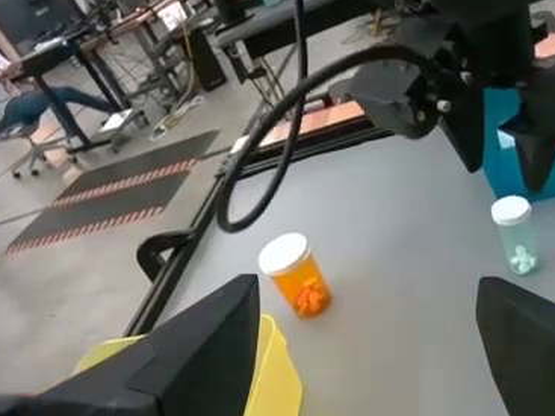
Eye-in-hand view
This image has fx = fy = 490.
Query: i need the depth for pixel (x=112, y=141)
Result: From the viewpoint of this photo, pixel (x=112, y=141) is 475.9 centimetres away.
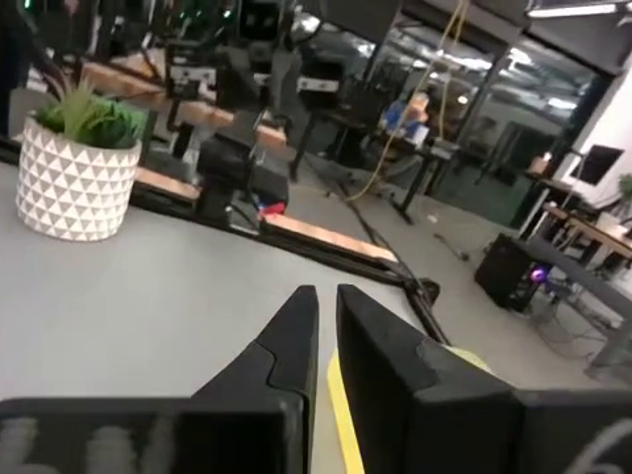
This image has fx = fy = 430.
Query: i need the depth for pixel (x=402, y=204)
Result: From the viewpoint of this photo, pixel (x=402, y=204) is 493.3 centimetres away.
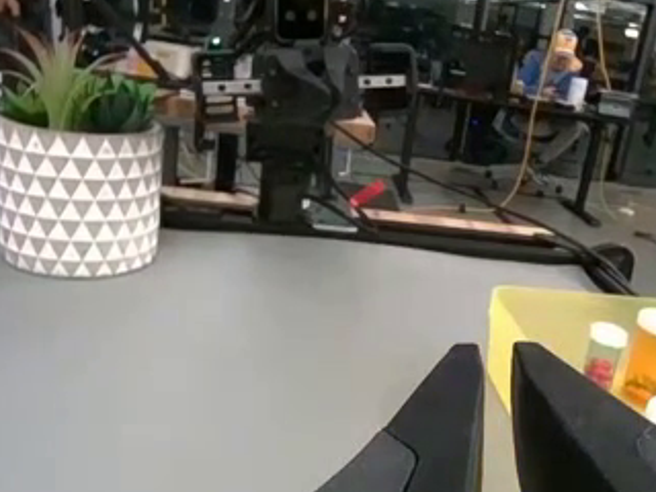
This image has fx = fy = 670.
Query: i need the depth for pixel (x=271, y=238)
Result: From the viewpoint of this photo, pixel (x=271, y=238) is 73.2 centimetres away.
